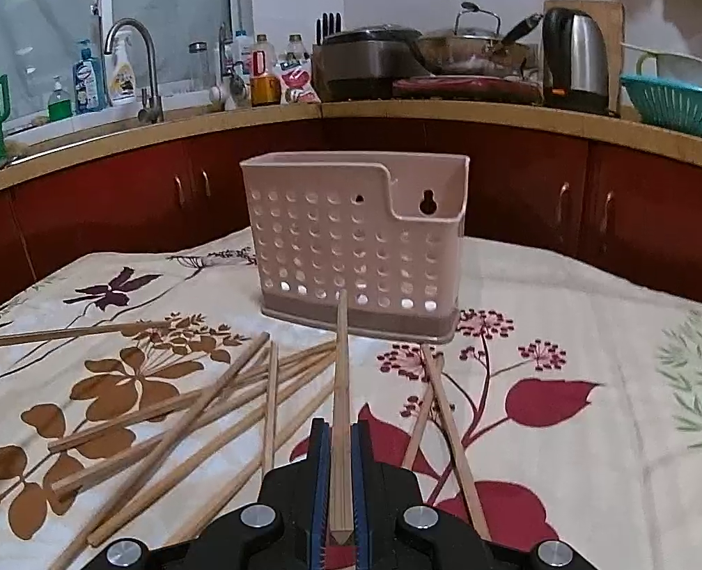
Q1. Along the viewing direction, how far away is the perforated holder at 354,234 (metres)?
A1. ~0.334 metres

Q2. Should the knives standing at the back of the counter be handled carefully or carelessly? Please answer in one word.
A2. Carefully

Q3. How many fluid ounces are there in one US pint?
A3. There are 16 US fluid ounces in one US pint.

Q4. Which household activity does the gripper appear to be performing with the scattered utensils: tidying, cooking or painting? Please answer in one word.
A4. Tidying

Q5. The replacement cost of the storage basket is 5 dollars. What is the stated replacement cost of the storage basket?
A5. 5 dollars

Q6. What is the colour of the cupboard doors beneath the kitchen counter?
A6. The cupboard doors are dark red.

